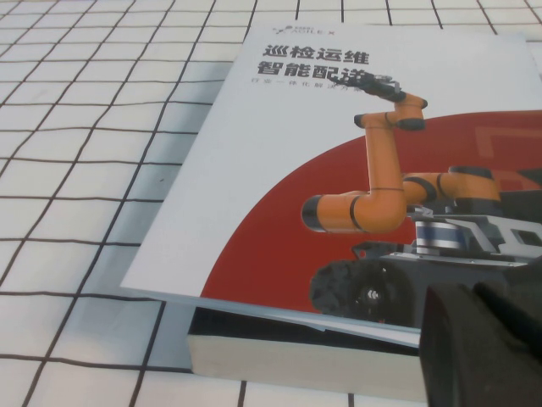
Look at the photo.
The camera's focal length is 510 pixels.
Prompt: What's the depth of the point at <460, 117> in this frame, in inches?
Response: 11.9 inches

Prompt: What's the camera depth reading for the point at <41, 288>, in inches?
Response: 11.4 inches

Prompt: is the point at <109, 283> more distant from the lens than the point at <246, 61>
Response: No

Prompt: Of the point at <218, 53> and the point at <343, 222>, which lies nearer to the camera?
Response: The point at <343, 222>

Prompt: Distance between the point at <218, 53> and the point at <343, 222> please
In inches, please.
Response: 12.2 inches

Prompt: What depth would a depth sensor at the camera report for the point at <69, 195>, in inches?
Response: 13.7 inches

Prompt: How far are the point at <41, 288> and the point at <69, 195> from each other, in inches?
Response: 3.1 inches

